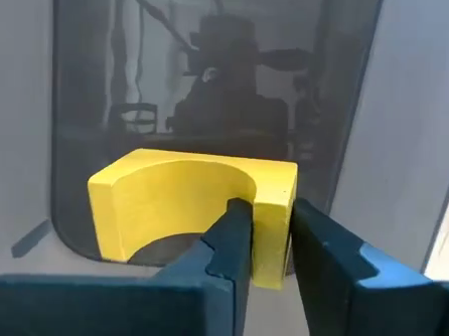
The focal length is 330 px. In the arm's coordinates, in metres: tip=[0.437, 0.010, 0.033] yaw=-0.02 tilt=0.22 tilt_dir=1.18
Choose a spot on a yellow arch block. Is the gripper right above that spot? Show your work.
Yellow arch block: at (181, 207)
Spot straight below the gripper: (272, 215)
Error right in the picture ≈ -0.032 m
Error up in the picture ≈ -0.001 m
Picture right, in the arm's axes = (cos(yaw), sin(yaw)) = (cos(-0.02), sin(-0.02)) = (1.000, -0.020)
Picture up, in the arm's axes = (-sin(yaw), cos(yaw)) = (0.020, 1.000)
Move = error right × picture right + error up × picture up = -0.032 × (1.000, -0.020) + (-0.001) × (0.020, 1.000) = (-0.032, 0.000) m
Target = tip + move = (0.437, 0.010) + (-0.032, 0.000) = (0.405, 0.010) m
Length of the move = √((-0.032)² + 0.000²) = 0.032 m
Lined up (within 0.02 m)? 0.032 ≥ 0.02, so no
